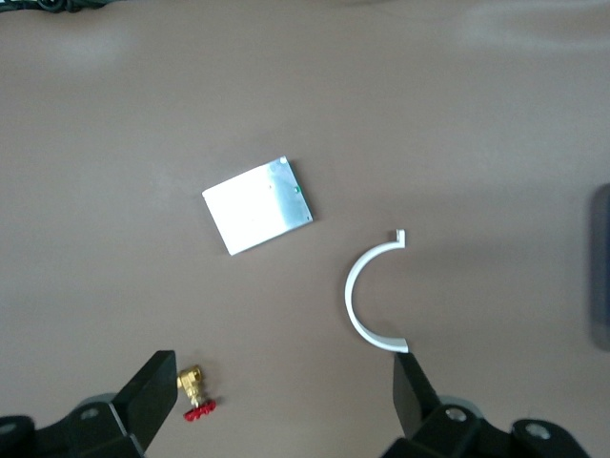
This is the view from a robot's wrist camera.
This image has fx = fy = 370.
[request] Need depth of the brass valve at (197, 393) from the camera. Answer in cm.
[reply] about 57.6cm
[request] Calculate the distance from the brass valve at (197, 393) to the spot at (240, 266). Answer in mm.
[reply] about 211mm
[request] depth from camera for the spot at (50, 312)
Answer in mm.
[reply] about 585mm
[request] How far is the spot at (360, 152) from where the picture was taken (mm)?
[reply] about 554mm
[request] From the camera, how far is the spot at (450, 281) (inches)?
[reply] about 22.5in
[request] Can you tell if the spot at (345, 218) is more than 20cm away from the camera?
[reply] yes
